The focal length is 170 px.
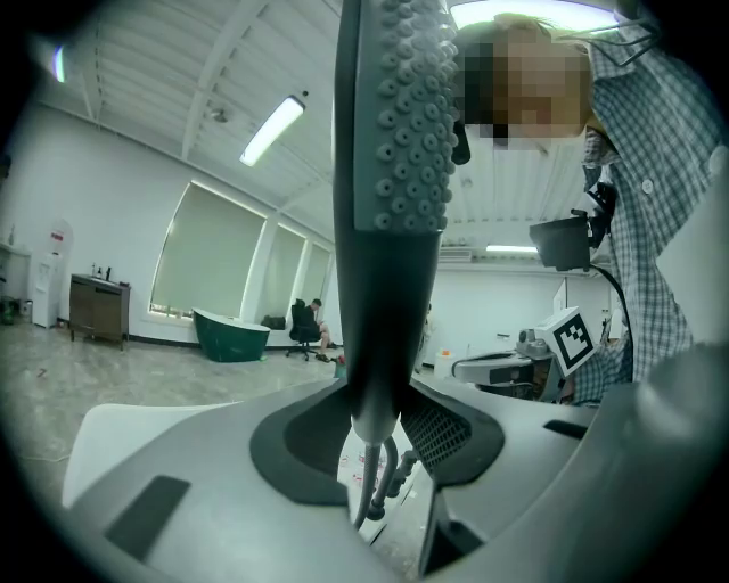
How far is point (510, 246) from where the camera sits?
89.88 inches

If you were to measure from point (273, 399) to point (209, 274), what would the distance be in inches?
133.16

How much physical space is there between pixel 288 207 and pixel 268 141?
5.354 ft

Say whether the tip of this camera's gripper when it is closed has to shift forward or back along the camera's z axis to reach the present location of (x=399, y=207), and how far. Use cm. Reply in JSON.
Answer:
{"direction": "back", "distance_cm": 3.9}

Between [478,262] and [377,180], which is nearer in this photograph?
[377,180]

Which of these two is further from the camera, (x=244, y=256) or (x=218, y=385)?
(x=244, y=256)

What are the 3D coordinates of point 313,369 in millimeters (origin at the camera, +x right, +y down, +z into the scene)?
(-918, 1353, 2698)

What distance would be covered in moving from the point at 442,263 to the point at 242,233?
420.6 centimetres

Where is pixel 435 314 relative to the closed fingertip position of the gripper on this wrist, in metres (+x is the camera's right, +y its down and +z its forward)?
(1.612, 0.540, 3.819)

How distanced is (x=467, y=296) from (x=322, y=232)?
364.1 cm

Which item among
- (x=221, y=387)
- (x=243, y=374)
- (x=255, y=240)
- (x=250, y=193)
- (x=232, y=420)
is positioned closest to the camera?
(x=232, y=420)

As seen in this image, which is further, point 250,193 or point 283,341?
point 283,341

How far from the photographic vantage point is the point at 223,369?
69.13 inches

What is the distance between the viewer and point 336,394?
3.56 inches

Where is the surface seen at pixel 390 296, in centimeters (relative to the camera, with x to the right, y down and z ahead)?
(1.3, 0.4, 9.6)

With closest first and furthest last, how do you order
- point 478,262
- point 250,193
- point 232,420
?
point 232,420, point 250,193, point 478,262

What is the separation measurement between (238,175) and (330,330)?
12.609ft

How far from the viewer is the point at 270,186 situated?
250.5cm

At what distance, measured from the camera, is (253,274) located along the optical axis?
2916 mm

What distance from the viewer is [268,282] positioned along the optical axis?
3180mm

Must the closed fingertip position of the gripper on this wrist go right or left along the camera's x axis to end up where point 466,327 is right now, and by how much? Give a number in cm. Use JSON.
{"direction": "right", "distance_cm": 219.6}

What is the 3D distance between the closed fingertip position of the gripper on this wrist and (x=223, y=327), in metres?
2.714

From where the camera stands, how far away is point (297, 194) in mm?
2658

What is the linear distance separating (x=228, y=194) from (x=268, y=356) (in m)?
2.980

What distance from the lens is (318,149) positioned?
1779 millimetres

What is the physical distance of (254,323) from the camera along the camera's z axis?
2971 mm

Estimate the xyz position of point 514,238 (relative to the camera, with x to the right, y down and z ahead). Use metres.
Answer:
(2.415, -0.853, 2.271)
